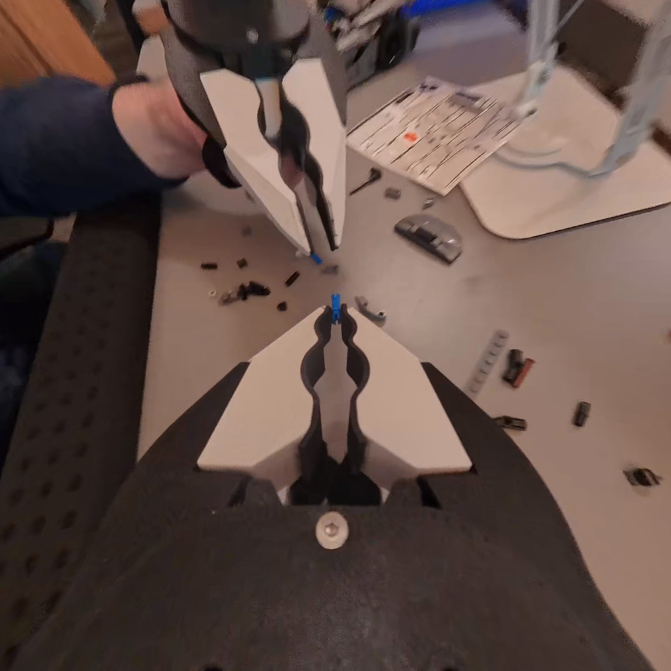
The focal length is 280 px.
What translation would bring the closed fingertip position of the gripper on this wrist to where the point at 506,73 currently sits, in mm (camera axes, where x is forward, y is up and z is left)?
(190, 304, -207)

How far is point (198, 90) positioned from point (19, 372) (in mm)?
350

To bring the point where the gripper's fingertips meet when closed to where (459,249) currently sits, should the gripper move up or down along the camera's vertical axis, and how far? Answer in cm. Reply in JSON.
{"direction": "up", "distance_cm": 6.0}

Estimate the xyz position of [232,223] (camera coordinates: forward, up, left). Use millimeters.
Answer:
(310, 123, 114)

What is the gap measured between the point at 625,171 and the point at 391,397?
342mm

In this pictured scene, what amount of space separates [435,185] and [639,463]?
264 millimetres

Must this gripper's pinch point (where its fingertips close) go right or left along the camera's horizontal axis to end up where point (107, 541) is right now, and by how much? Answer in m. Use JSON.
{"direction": "left", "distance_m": 0.042}

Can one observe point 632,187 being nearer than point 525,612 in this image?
No

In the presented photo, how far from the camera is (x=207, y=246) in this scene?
302mm

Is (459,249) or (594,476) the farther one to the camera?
(459,249)

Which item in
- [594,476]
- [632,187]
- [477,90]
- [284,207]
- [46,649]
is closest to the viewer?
[46,649]

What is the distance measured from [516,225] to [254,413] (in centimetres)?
27.8

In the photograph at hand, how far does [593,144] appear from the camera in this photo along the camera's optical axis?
0.883 feet

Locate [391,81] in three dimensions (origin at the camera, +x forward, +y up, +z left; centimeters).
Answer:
(37.5, 33.8, -7.4)

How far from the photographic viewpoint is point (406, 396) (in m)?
0.08

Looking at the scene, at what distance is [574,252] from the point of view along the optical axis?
0.23 m

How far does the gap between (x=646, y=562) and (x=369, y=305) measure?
0.22 metres

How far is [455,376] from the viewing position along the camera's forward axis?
8.17 inches

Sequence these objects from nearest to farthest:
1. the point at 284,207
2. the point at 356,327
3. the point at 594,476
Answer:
the point at 356,327, the point at 284,207, the point at 594,476

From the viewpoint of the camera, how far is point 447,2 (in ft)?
1.39

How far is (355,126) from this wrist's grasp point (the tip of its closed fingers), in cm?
30.9

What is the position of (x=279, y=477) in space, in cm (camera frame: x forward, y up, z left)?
(6.9, -3.5, 1.4)

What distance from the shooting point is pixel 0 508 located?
198 mm

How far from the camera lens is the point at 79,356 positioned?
24.2cm

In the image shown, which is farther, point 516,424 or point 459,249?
point 459,249

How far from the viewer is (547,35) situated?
0.27 metres

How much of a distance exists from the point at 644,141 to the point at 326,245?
0.31 meters
